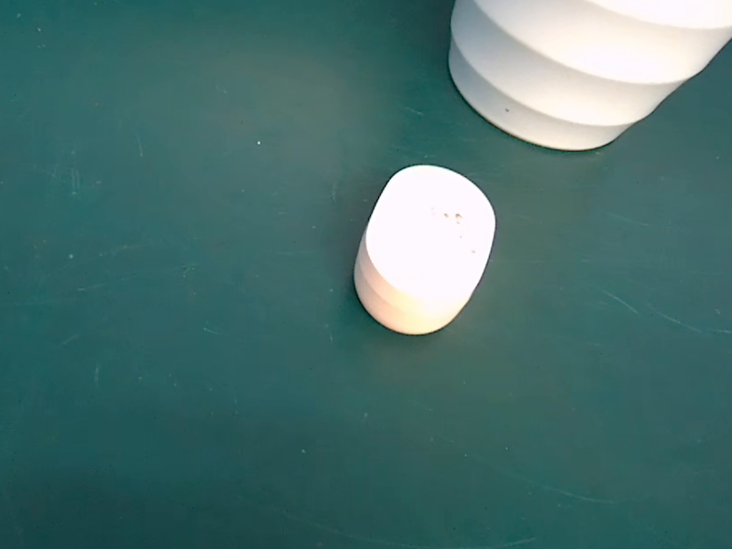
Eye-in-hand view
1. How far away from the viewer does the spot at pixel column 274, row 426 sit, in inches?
7.0 inches
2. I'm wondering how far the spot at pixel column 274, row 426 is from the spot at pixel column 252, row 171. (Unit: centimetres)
10.1 centimetres
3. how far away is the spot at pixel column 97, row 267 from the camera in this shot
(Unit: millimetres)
193 millimetres
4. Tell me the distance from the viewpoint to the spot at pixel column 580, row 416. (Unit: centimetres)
21.1 centimetres
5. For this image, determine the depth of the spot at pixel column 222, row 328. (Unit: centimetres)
19.2 centimetres
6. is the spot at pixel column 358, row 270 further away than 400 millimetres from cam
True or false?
false
